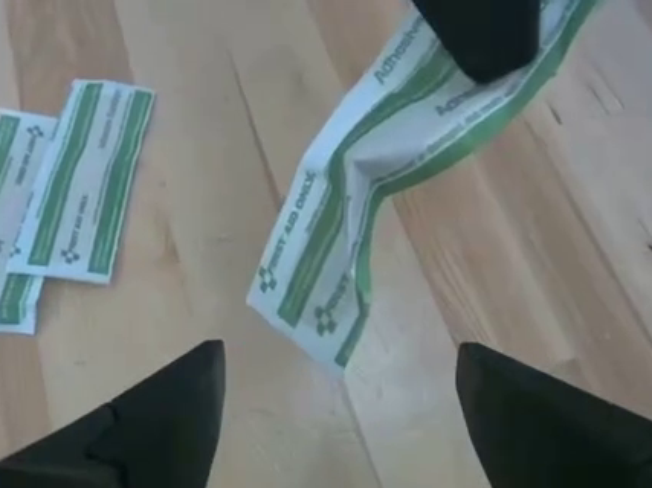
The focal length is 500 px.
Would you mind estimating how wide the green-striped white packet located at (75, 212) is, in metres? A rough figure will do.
roughly 0.03 metres
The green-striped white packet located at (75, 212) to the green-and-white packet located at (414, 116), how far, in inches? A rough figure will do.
About 6 inches, straight-line.
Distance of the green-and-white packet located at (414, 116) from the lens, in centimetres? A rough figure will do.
Depth: 9 centimetres.
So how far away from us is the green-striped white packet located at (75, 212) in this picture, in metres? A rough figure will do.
Around 0.19 metres.
